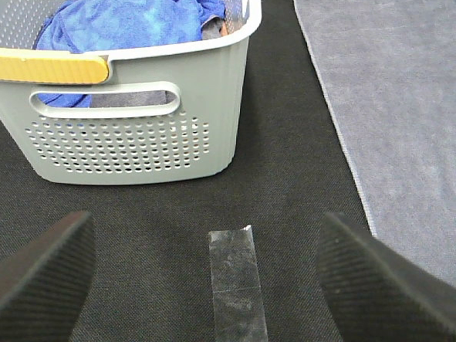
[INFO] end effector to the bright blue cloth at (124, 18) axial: 40.4 cm.
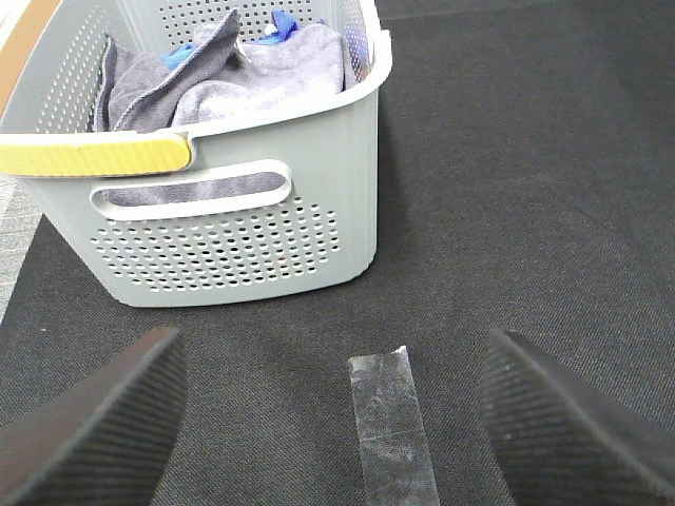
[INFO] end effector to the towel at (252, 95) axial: 36.8 cm.
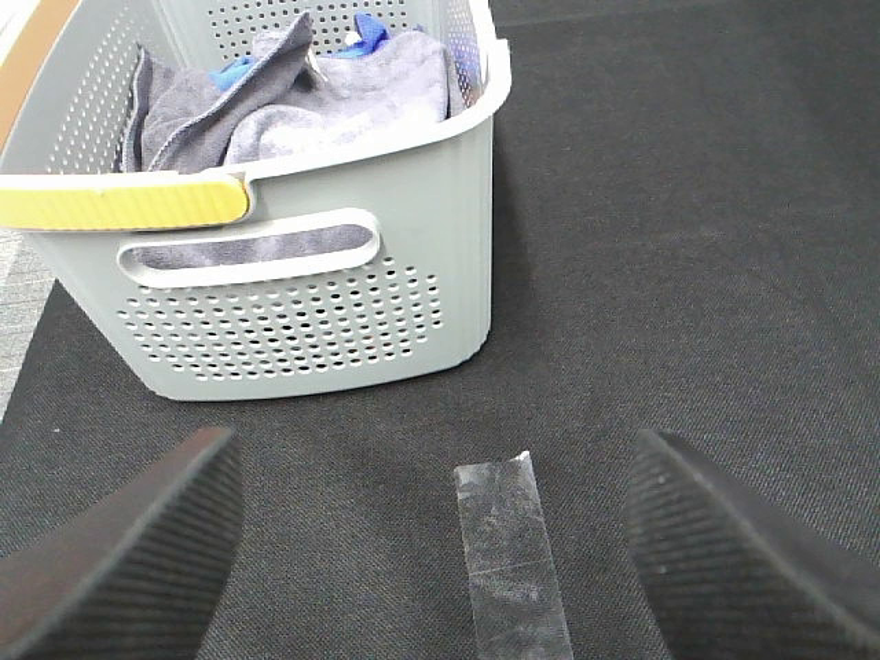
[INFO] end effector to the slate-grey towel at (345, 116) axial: 38.8 cm.
